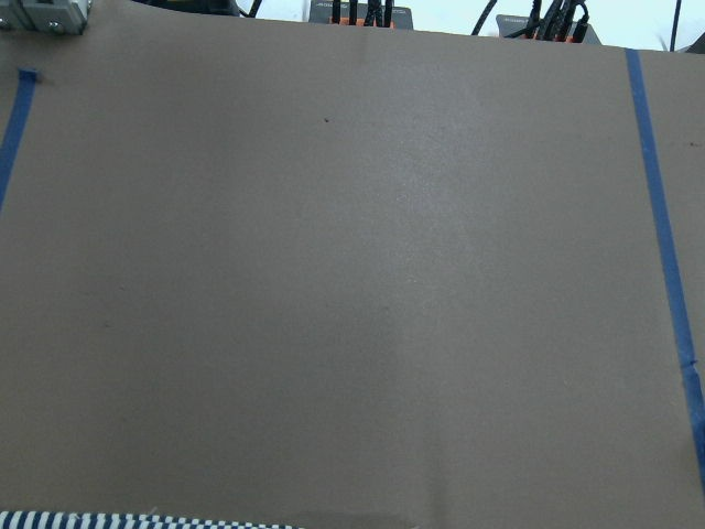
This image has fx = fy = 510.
<question>Does the point at x=468, y=471 or the point at x=155, y=63 sit farther from the camera?
(A) the point at x=468, y=471
(B) the point at x=155, y=63</question>
<answer>B</answer>
<question>When you look at this picture and think about how far things are from the camera, which would you say is nearer, the point at x=122, y=233 or the point at x=240, y=68?
(A) the point at x=240, y=68
(B) the point at x=122, y=233</question>
<answer>B</answer>
<question>Estimate the real-world distance between the point at x=426, y=402 and the point at x=468, y=471.
(A) 0.024 m
(B) 0.014 m
(C) 0.040 m
(D) 0.066 m</question>
<answer>C</answer>
<question>How far does the camera sit from the point at x=426, y=402?
(A) 0.026 m
(B) 0.057 m
(C) 0.125 m
(D) 0.273 m</question>
<answer>D</answer>
